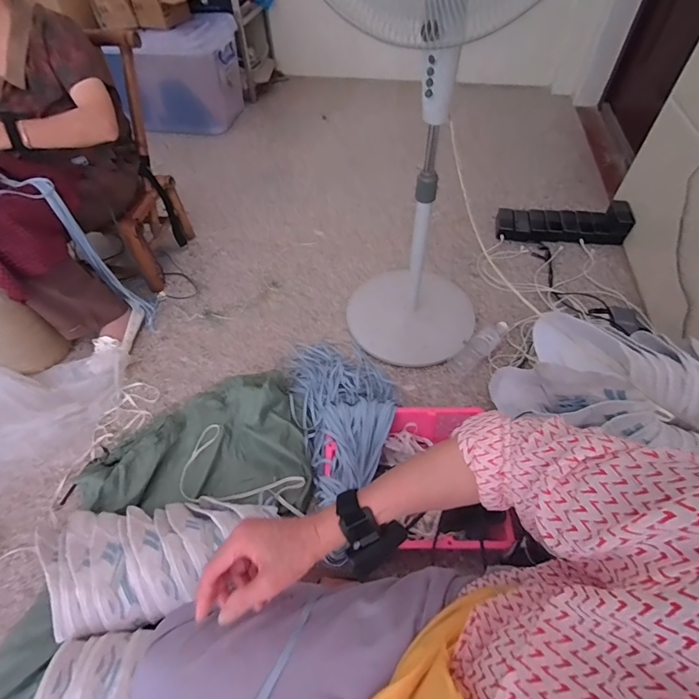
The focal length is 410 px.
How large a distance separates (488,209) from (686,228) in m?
0.787

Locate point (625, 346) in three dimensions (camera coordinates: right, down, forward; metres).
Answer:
(0.584, -0.007, 0.860)

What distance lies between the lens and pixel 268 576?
39.9cm

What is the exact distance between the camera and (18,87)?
1046mm

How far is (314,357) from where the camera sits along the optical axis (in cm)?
120.4

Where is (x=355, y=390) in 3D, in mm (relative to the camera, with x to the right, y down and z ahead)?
(17, 110, 1097)

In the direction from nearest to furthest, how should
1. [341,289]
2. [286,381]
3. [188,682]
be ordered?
[188,682] < [286,381] < [341,289]

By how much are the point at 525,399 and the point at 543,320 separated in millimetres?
240

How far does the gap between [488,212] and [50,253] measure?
1646 millimetres

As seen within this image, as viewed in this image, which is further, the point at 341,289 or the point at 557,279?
the point at 557,279

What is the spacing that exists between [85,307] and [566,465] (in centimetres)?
123.3

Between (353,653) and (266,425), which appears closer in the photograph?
(353,653)

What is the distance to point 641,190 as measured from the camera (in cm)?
157.4

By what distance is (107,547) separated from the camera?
772mm

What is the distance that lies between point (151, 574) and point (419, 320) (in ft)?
3.190

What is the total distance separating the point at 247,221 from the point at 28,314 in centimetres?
85.3

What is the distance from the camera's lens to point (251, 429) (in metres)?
0.984

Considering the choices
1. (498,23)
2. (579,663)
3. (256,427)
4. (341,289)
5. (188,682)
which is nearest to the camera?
(579,663)

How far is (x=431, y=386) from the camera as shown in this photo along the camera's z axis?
116.1cm

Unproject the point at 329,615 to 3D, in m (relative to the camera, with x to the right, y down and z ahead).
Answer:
(-0.022, 0.279, 0.426)

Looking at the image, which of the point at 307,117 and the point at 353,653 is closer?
the point at 353,653

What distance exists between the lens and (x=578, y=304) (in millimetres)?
1404

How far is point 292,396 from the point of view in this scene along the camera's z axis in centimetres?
110.6
